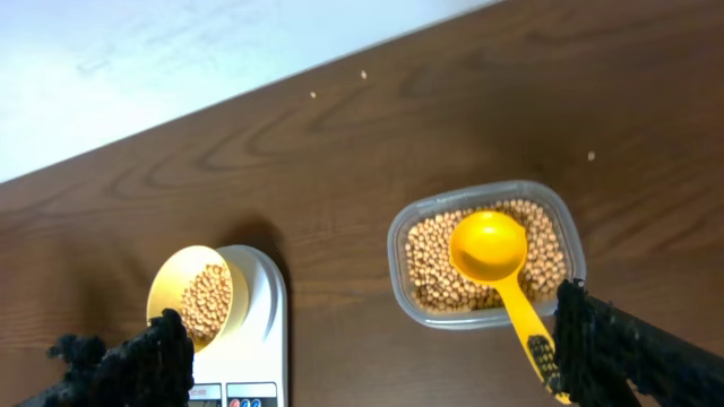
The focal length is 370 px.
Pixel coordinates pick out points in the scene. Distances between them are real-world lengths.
The distance separating point (707, 251) and point (320, 136) is roughly 0.43 m.
The range from the camera to point (553, 248) is 0.32 m.
In the real scene, point (553, 248) and point (154, 46) are separated by 0.53 m, point to point.
From the viewpoint of this photo, point (320, 136) is 0.51 m away.
Looking through the camera, point (529, 391) is about 0.33 m away.
From where the picture was taken, point (182, 257) is about 0.42 m away.
From the viewpoint of this photo, point (707, 251) is 0.32 m away.
